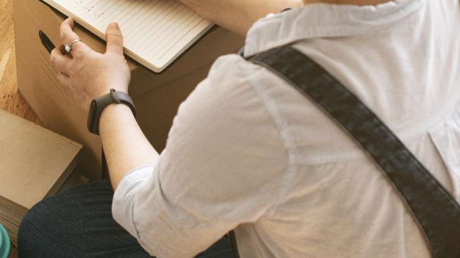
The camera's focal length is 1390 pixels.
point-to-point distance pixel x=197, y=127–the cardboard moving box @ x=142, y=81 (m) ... 0.35
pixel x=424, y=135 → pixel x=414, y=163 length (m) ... 0.03
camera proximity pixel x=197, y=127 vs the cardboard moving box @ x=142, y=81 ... pixel x=197, y=127
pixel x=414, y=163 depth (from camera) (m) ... 1.37
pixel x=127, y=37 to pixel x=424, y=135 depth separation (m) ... 0.33
